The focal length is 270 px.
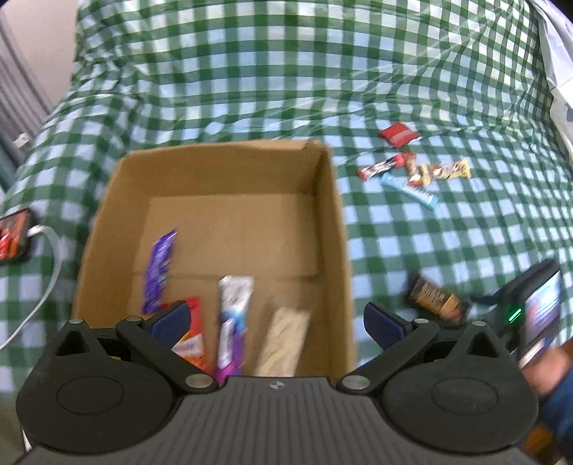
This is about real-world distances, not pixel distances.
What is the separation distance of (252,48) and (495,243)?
0.603 m

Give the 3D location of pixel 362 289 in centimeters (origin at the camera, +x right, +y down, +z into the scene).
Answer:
(11.5, 7.0, 34.9)

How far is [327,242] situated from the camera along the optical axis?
1.002 ft

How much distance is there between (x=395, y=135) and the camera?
469 mm

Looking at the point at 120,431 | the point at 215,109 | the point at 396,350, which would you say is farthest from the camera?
the point at 215,109

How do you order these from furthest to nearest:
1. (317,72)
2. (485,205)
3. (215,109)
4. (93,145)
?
(215,109)
(317,72)
(485,205)
(93,145)

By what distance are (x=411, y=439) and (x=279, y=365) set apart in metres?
0.245

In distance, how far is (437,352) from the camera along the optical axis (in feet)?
0.258

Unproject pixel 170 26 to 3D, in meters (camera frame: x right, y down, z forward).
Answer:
(-0.222, -0.435, 0.380)

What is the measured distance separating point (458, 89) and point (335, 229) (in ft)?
1.910

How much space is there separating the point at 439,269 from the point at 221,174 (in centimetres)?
35.4

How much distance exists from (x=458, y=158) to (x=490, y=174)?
8.6 centimetres

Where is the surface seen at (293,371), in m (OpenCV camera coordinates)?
(0.015, 0.142, 0.260)

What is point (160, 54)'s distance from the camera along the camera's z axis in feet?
1.375

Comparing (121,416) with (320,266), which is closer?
(121,416)

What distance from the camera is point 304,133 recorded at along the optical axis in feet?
1.599

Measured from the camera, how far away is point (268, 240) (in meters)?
0.362

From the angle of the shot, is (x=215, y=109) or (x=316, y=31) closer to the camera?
(x=316, y=31)

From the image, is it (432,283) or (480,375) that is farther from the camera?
(432,283)

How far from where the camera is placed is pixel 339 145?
0.470 metres

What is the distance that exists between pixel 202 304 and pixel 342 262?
18.8cm

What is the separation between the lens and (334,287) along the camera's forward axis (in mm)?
267

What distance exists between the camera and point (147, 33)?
1.236 ft
